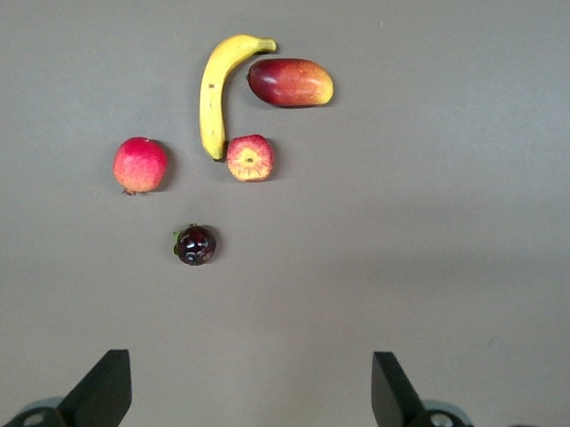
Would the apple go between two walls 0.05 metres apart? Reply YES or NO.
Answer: NO
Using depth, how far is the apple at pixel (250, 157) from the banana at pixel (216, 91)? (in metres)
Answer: 0.110
